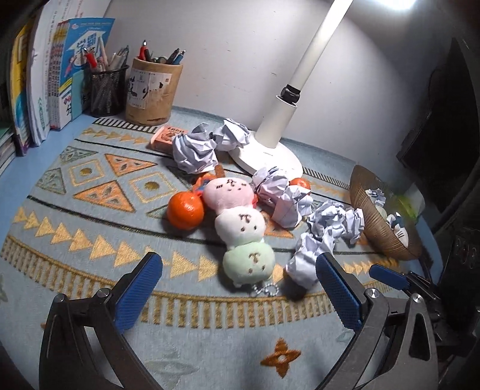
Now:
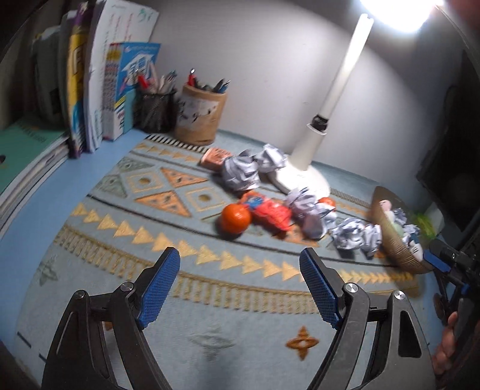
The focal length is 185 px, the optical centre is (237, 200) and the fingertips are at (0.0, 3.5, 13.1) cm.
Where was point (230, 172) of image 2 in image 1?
[181, 152]
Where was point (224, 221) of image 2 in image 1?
[172, 214]
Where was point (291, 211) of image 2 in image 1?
[257, 197]
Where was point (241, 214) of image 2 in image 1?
[192, 204]
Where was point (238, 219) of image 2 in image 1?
[189, 211]
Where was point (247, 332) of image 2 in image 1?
[212, 354]
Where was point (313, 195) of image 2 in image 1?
[284, 176]
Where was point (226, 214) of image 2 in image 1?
[175, 205]
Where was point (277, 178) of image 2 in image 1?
[239, 157]
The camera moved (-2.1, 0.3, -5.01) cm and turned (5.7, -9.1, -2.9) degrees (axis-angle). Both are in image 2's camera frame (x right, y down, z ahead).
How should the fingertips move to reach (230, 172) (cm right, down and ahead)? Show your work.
Match in image 1: (181, 152)
Lens distortion: too large to triangulate
Depth by eye: about 28.5 cm
Right of the camera = (x - centre x) * depth / focal length = (230 - 237) * 28.5 / 185 = -1.1 cm
Down from the camera = (y - centre y) * depth / focal length = (172 - 200) * 28.5 / 185 = -4.3 cm
Offset = (right, down, depth) - fingertips = (-1.1, -4.3, 28.5) - (0.0, 3.5, 13.1) = (-1.1, -7.8, 15.4) cm
Is that point where the fingertips would close? no
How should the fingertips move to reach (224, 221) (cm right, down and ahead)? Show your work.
Match in image 1: (172, 214)
Lens distortion: too large to triangulate
Depth by eye: about 22.5 cm
Right of the camera = (x - centre x) * depth / focal length = (224 - 237) * 22.5 / 185 = -1.6 cm
Down from the camera = (y - centre y) * depth / focal length = (221 - 200) * 22.5 / 185 = 2.6 cm
Offset = (right, down, depth) - fingertips = (-1.6, 2.6, 22.5) - (0.0, 3.5, 13.1) = (-1.6, -0.9, 9.4) cm
Is that point where the fingertips would close? no
